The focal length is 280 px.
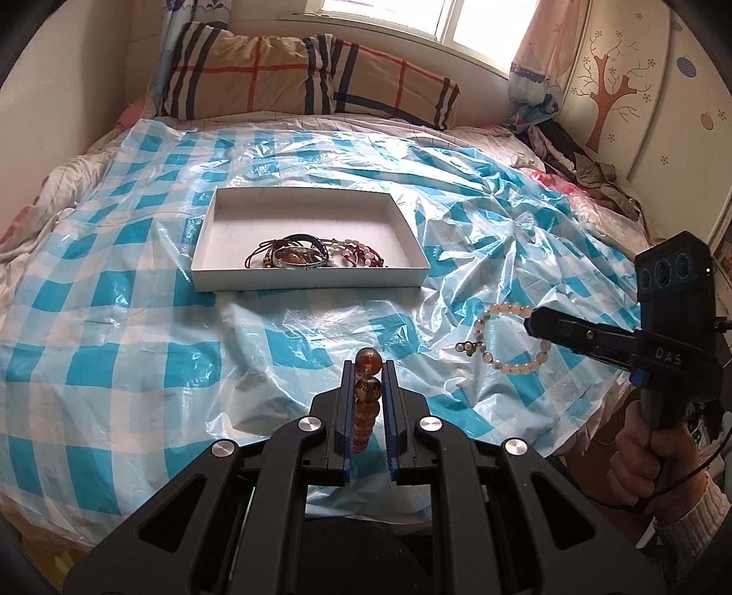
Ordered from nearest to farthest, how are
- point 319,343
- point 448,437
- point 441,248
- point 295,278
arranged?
point 448,437 < point 319,343 < point 295,278 < point 441,248

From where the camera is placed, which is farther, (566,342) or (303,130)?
(303,130)

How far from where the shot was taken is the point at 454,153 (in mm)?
817

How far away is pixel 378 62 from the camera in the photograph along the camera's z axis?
0.82 metres

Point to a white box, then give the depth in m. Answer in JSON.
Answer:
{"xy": [311, 277], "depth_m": 0.314}

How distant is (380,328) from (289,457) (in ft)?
0.80

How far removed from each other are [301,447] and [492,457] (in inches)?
2.21

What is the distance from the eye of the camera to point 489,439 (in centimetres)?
20.1

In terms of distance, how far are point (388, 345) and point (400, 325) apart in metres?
0.03

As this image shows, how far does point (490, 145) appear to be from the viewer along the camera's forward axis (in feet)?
3.29

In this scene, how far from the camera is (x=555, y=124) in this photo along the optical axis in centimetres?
111.7

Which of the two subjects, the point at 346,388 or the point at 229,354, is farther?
the point at 229,354

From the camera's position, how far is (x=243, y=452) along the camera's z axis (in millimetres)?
69

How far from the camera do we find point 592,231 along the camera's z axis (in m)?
0.67

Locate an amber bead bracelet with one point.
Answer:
(367,393)

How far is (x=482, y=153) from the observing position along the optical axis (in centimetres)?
81.6

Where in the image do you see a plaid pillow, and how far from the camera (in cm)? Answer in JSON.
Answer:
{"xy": [306, 73], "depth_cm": 74.2}

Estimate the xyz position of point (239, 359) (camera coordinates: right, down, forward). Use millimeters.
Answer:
(-108, 54, 224)

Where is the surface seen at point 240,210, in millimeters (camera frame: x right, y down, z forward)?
(-193, -136, 395)

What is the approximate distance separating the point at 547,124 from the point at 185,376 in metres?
1.81
